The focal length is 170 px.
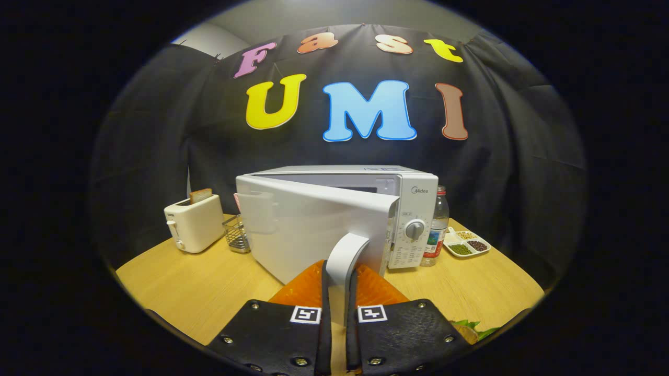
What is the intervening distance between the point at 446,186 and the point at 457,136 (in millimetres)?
242

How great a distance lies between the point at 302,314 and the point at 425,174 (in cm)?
30.4

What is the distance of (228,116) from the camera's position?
64.2 centimetres

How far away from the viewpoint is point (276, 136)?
0.64 m

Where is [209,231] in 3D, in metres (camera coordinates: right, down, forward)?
(-0.416, 0.136, 0.424)

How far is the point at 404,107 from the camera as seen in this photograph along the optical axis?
0.53 metres

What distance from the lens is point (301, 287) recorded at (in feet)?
0.30

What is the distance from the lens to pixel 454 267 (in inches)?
12.08

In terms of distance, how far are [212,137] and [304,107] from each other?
0.54m

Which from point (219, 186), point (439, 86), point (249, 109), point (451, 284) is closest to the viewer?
point (451, 284)

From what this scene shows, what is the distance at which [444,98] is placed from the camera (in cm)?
48.9

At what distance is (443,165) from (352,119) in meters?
0.40

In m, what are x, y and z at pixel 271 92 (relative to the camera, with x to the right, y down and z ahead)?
(-0.305, -0.531, 0.599)

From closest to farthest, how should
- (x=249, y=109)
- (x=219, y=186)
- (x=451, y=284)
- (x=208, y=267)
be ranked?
(x=451, y=284), (x=208, y=267), (x=249, y=109), (x=219, y=186)

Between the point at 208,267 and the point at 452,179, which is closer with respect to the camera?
the point at 208,267

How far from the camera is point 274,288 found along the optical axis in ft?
0.94

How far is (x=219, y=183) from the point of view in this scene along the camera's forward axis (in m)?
0.73

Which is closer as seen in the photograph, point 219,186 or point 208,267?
point 208,267

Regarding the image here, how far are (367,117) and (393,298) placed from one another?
24.76 inches

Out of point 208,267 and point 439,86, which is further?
point 439,86

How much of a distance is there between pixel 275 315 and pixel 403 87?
761 millimetres

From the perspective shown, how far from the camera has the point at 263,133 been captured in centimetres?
64.2

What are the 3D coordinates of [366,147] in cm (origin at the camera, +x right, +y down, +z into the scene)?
(9.8, -19.9, 59.2)
